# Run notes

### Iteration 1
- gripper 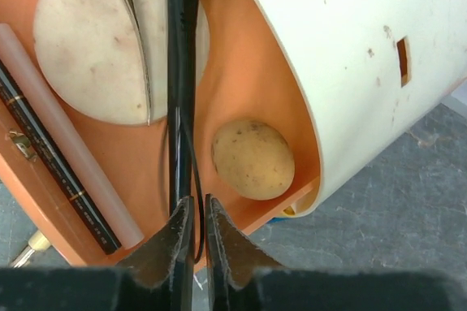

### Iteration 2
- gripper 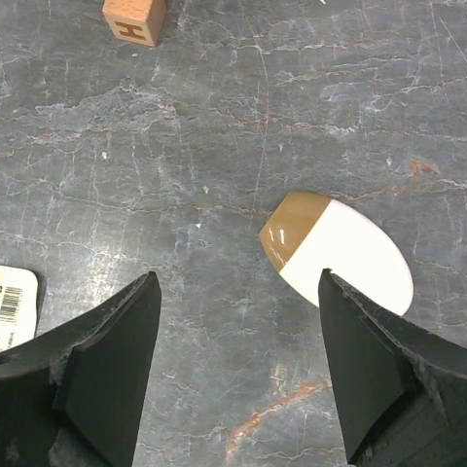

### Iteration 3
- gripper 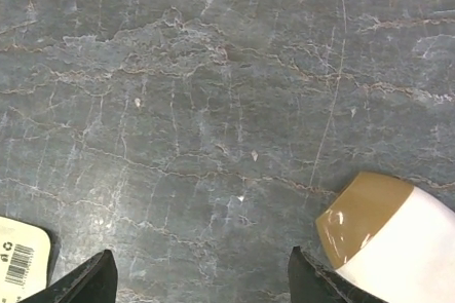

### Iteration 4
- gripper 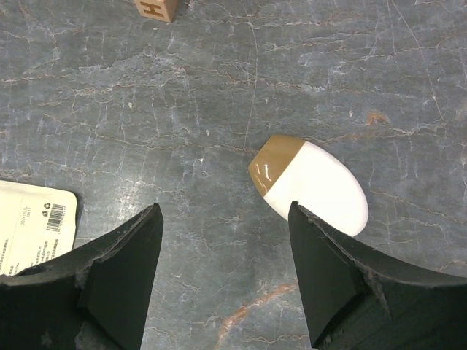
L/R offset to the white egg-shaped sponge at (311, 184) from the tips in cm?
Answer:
6.4 cm to the right
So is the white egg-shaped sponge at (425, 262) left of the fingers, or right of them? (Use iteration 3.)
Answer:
Right
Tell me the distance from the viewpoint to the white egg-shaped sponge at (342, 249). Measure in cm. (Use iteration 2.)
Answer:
24.9 cm
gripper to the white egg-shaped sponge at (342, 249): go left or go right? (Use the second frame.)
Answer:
Right
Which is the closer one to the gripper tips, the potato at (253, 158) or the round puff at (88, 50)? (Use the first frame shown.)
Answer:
The potato
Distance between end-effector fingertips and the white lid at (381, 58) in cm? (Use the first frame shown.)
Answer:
10.0 cm
